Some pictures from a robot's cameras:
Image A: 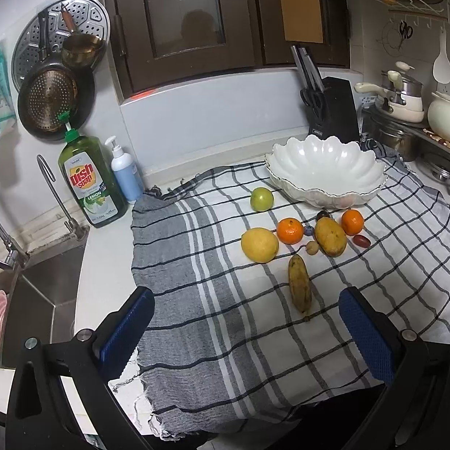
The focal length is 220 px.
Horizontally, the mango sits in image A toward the right.
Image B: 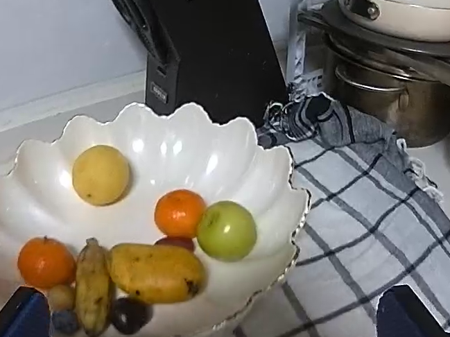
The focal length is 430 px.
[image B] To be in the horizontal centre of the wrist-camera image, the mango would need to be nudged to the right.
